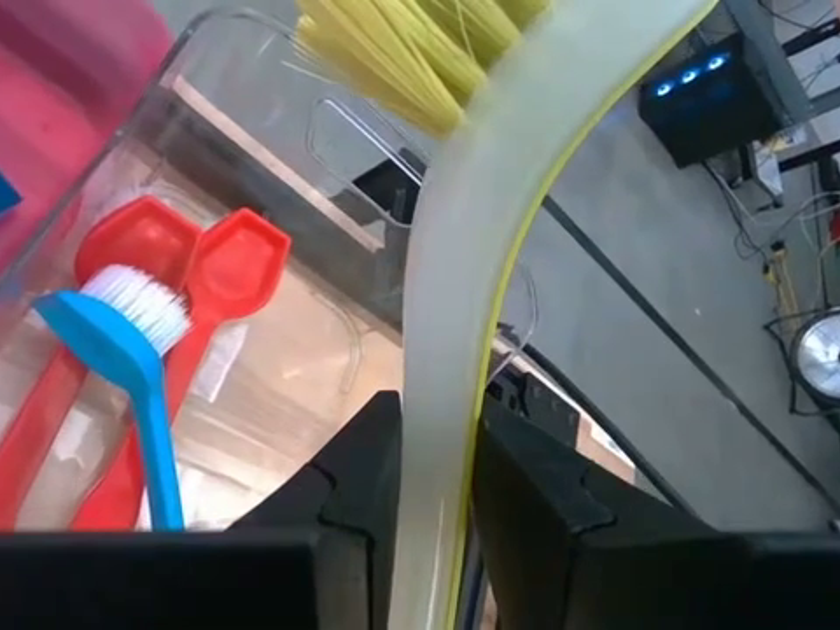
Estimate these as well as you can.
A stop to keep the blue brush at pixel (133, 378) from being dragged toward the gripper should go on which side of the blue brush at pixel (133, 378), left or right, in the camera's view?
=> Right.
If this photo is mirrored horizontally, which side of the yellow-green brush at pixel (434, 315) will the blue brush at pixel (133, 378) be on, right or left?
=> Right.
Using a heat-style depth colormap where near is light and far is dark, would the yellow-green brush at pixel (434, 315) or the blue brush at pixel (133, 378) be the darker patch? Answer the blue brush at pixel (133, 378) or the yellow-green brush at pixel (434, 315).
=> The blue brush.
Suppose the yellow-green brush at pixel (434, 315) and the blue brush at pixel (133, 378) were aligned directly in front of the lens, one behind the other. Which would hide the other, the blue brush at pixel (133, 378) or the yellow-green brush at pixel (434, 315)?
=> The yellow-green brush.
